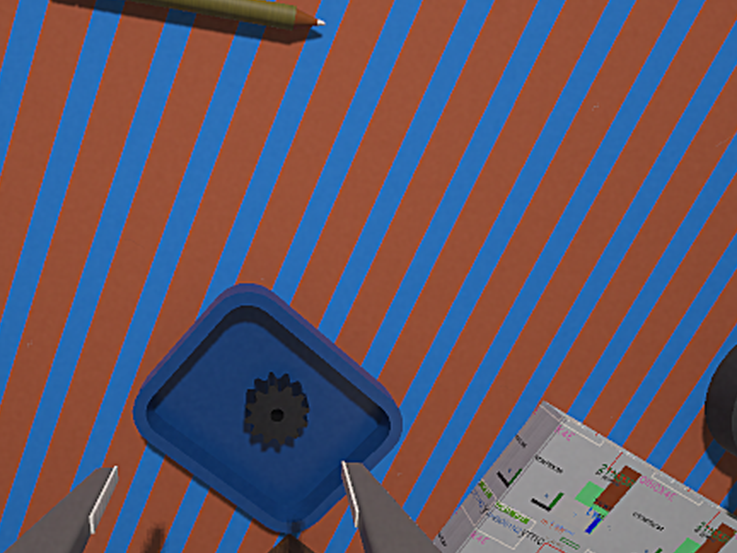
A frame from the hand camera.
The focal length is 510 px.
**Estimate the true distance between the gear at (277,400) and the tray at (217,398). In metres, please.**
approx. 0.036 m

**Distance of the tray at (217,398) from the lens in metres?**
approx. 0.259 m

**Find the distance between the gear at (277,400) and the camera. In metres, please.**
approx. 0.250 m

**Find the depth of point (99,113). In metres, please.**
approx. 0.219 m

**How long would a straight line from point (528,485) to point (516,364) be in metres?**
approx. 0.066 m

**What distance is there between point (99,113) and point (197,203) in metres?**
approx. 0.060 m

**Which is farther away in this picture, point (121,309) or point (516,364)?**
point (516,364)

